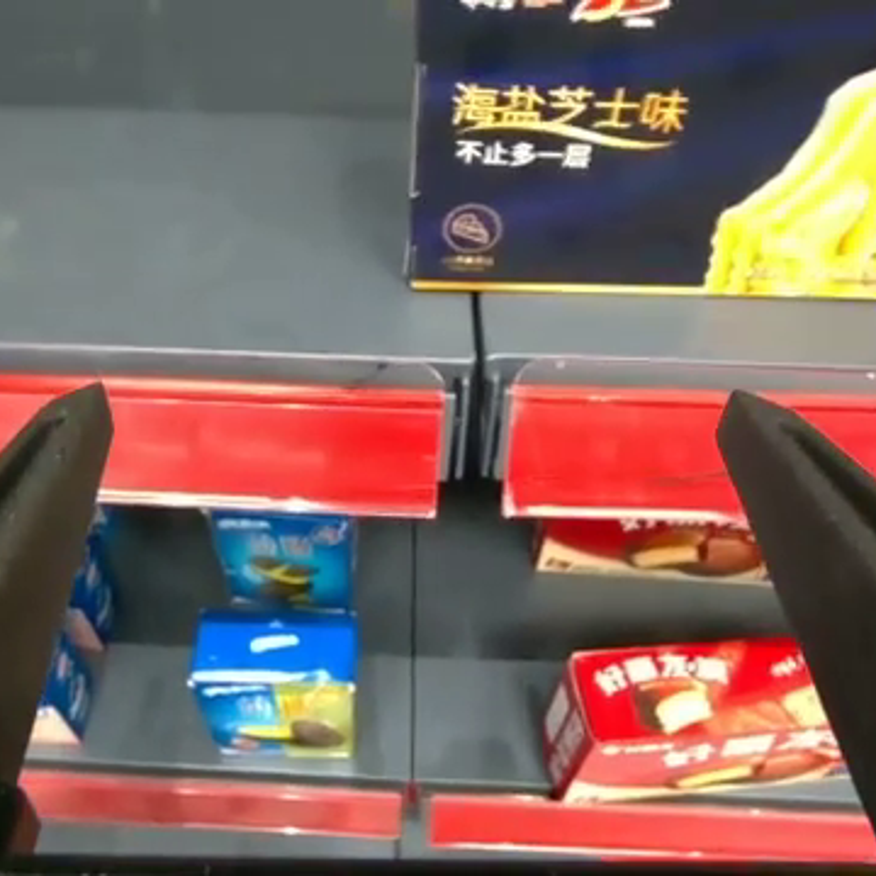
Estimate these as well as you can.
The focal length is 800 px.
Relative to the camera, where is the red strip? Axes are x right, y down, z forward; units are cm.
Answer: [-4.1, 0.2, 23.7]
